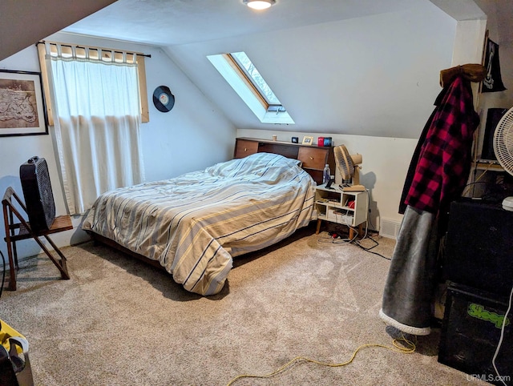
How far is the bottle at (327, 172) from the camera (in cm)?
388.4
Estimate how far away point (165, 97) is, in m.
4.16
